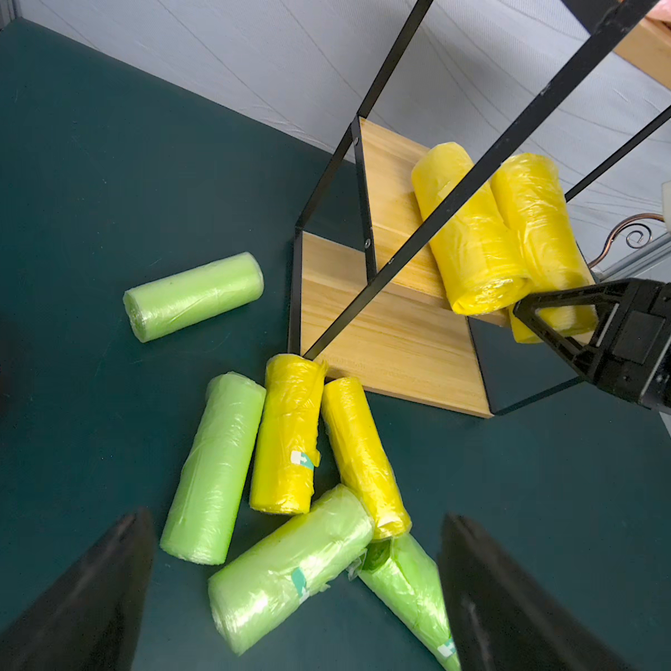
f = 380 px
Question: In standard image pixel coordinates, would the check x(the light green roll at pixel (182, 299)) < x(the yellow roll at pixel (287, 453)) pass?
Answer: yes

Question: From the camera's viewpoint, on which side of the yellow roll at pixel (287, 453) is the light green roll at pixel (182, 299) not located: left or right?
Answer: right

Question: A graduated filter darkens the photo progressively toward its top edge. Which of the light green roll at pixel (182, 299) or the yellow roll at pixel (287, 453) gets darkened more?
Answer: the light green roll

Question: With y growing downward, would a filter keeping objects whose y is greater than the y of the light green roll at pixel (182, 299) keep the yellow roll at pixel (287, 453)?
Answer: yes

